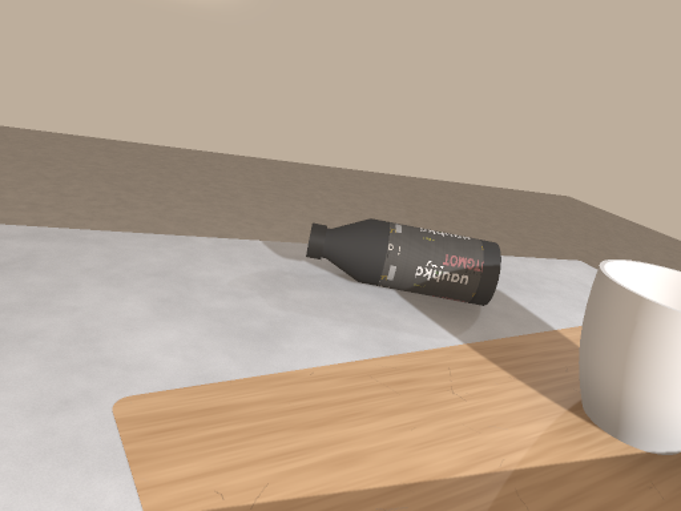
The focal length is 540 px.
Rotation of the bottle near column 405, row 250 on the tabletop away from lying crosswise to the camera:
1°
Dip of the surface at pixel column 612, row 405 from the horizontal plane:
71°
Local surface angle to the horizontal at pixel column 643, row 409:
74°
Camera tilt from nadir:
71°
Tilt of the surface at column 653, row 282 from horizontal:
88°
